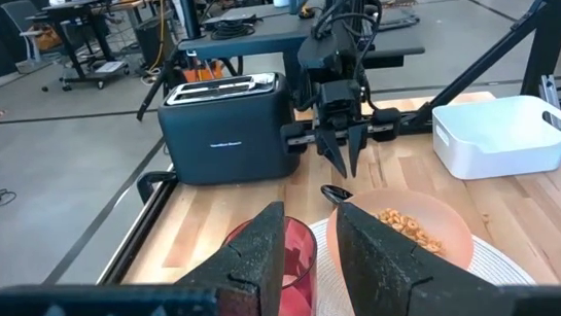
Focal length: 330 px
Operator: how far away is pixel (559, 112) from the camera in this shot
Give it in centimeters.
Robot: That's 56.0cm.
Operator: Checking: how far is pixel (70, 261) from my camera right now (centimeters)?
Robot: 169.8cm or so.
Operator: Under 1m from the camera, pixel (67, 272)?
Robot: no
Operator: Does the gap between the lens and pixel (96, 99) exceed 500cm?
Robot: no
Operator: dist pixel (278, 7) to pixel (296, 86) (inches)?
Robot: My estimate is 18.4in.
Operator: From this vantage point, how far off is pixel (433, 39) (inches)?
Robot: The depth is 148.3in.
